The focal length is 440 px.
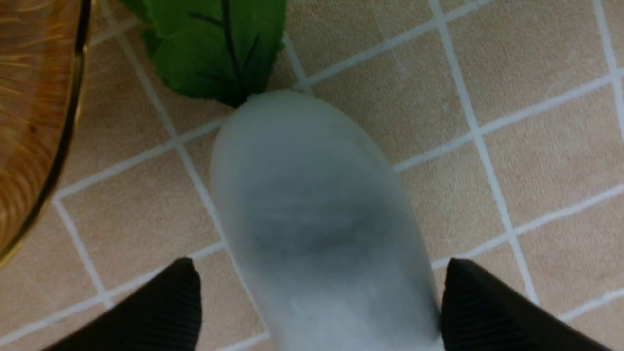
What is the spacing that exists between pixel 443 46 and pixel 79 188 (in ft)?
0.447

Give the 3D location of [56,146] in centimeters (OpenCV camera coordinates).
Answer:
(-7.5, -1.0, 13.0)

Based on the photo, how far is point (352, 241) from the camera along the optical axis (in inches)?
4.52

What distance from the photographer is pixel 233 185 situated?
4.84 inches

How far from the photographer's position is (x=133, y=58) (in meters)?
0.148

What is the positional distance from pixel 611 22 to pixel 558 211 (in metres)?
0.067

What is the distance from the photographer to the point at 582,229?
164 mm

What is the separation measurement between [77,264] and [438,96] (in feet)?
0.471

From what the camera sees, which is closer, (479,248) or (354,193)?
(354,193)

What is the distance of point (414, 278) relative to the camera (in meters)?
0.119

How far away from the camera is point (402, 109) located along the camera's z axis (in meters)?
0.154

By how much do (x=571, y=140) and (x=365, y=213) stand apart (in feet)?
0.295

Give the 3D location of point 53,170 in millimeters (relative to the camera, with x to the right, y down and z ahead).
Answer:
(-74, -3, 127)

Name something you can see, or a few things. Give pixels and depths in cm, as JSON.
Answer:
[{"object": "brown tablecloth", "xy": [512, 122], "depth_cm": 15.5}, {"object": "amber plate", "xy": [29, 122], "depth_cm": 14.2}]

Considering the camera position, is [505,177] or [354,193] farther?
[505,177]

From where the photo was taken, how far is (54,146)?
0.130m

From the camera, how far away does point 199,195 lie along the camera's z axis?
15.9cm
